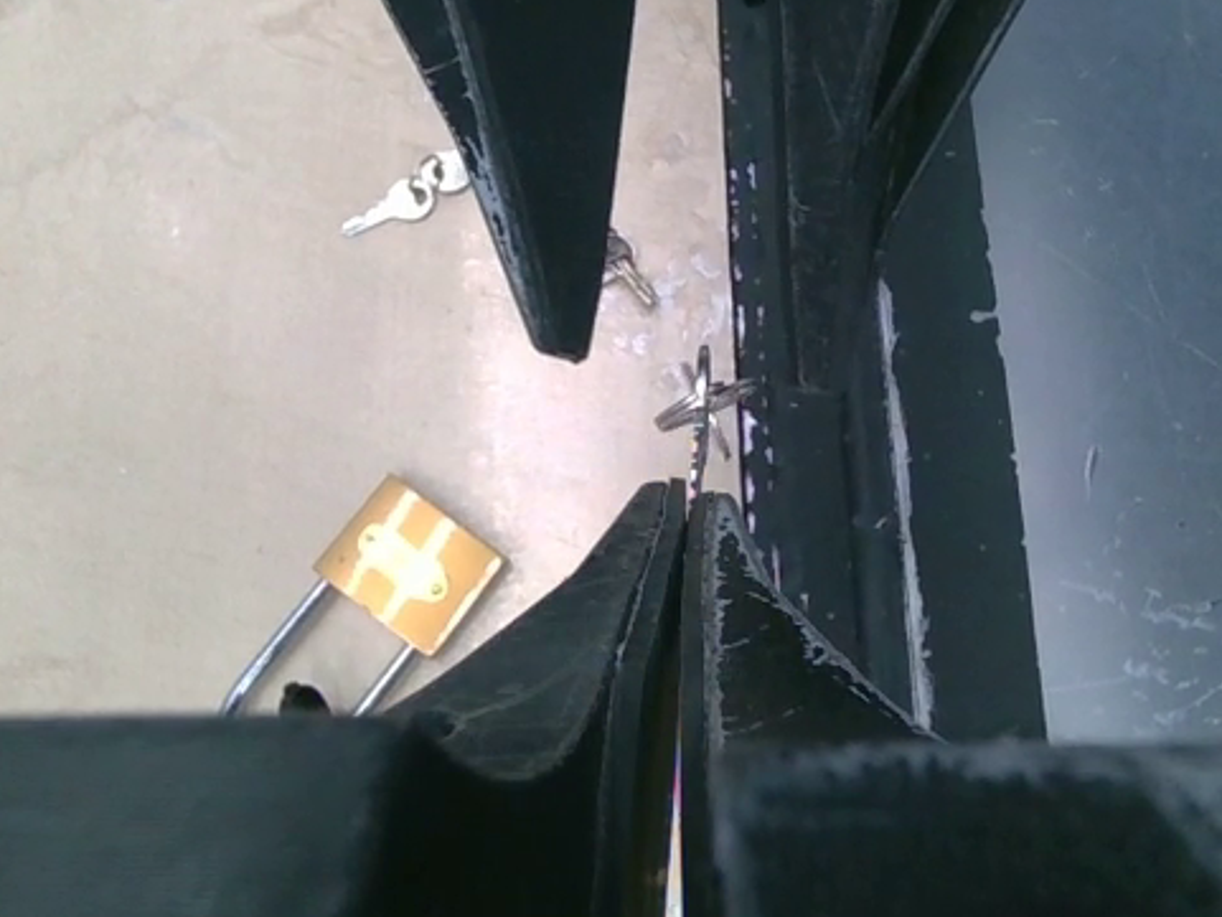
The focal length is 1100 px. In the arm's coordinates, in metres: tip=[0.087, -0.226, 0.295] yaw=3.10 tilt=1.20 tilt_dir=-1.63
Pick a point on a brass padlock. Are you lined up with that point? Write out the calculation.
Brass padlock: pixel (402, 560)
Going straight down, the gripper lands at: (676, 661)
Gap right in the picture: about -0.103 m
Gap up in the picture: about 0.035 m
Picture right, in the arm's axes = (cos(yaw), sin(yaw)) = (cos(3.10), sin(3.10)) = (-0.999, 0.042)
Picture up, in the arm's axes = (-sin(yaw), cos(yaw)) = (-0.042, -0.999)
Move = gap right * picture right + gap up * picture up = -0.103 * (-0.999, 0.042) + 0.035 * (-0.042, -0.999) = (0.101, -0.039) m
Goal = tip + move = (0.087, -0.226) + (0.101, -0.039) = (0.188, -0.265) m
Distance to move = sqrt(0.101^2 + (-0.039)^2) = 0.108 m
Lined up (within 0.02 m)? 0.108 >= 0.02, so no
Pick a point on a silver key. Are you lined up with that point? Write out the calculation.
Silver key: pixel (402, 204)
Going straight down, the gripper lands at: (676, 661)
Gap right in the picture: about -0.121 m
Gap up in the picture: about 0.185 m
Picture right, in the arm's axes = (cos(yaw), sin(yaw)) = (cos(3.10), sin(3.10)) = (-0.999, 0.042)
Picture up, in the arm's axes = (-sin(yaw), cos(yaw)) = (-0.042, -0.999)
Move = gap right * picture right + gap up * picture up = -0.121 * (-0.999, 0.042) + 0.185 * (-0.042, -0.999) = (0.113, -0.190) m
Goal = tip + move = (0.087, -0.226) + (0.113, -0.190) = (0.200, -0.416) m
Distance to move = sqrt(0.113^2 + (-0.190)^2) = 0.221 m
Lined up (within 0.02 m)? 0.221 >= 0.02, so no
